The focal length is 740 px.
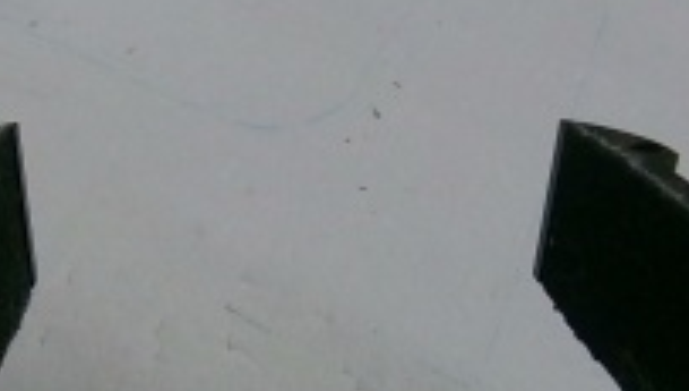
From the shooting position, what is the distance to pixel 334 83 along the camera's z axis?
26.2 centimetres

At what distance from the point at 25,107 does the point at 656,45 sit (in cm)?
24.4

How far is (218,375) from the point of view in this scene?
0.580 feet

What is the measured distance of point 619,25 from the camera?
323 millimetres

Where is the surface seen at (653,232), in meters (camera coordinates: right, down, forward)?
(0.035, 0.004, 0.091)

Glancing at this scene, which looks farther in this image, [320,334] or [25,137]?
[25,137]

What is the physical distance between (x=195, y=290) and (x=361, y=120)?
9.0 centimetres

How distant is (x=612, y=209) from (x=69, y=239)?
14.5cm

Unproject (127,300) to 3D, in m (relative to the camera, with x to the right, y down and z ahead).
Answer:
(-0.056, 0.027, 0.185)

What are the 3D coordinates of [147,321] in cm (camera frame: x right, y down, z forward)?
(-5.0, 3.2, 18.2)

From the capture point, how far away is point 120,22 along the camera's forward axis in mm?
263

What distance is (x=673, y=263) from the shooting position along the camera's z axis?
0.088 metres

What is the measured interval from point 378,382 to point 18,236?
110mm

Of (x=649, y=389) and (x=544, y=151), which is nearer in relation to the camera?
(x=649, y=389)

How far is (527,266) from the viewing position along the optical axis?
0.729 ft

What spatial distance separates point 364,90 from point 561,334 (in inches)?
4.15

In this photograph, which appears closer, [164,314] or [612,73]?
[164,314]

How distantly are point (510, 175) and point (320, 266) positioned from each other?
7.7cm

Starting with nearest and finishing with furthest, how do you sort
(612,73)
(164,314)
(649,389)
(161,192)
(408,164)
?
(649,389), (164,314), (161,192), (408,164), (612,73)

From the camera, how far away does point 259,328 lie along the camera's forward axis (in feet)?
0.620

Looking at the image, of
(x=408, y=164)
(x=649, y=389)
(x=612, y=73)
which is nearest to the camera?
(x=649, y=389)

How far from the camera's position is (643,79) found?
0.299m

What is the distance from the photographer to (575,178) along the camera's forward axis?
0.107m
